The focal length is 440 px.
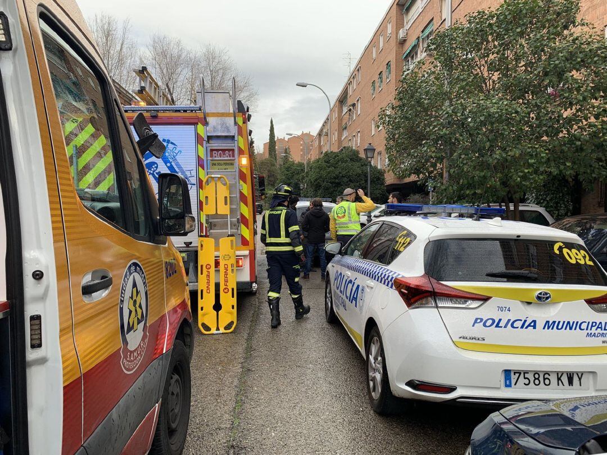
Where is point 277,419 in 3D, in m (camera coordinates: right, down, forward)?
(-0.19, 1.44, 3.30)

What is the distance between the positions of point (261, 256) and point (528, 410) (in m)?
11.2

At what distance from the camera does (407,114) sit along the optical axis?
353 inches

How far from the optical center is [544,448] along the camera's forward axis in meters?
1.49

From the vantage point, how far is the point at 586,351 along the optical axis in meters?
2.78

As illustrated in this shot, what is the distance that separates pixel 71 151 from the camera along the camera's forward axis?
1656 millimetres

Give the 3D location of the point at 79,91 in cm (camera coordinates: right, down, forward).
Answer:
(-94, -57, 185)

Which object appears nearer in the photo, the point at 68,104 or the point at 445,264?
the point at 68,104

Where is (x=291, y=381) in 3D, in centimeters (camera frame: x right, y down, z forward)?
(-11, 140, 402)

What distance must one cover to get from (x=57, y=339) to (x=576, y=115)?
8153 mm

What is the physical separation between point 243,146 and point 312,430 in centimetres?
392

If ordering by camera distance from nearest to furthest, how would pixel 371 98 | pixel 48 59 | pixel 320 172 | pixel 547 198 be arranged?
pixel 48 59 < pixel 547 198 < pixel 320 172 < pixel 371 98

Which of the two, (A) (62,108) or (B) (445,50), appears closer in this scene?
(A) (62,108)

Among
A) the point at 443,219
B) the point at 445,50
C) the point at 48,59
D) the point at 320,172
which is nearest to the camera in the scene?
the point at 48,59

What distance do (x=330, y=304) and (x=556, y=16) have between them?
6452 millimetres

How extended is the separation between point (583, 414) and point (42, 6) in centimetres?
247

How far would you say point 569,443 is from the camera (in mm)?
1478

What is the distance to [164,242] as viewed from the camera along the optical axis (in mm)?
2742

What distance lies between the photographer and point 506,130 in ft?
23.0

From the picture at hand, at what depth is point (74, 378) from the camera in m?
1.41

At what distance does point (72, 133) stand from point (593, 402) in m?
2.37

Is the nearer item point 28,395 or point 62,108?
point 28,395

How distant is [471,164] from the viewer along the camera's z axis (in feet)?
24.0
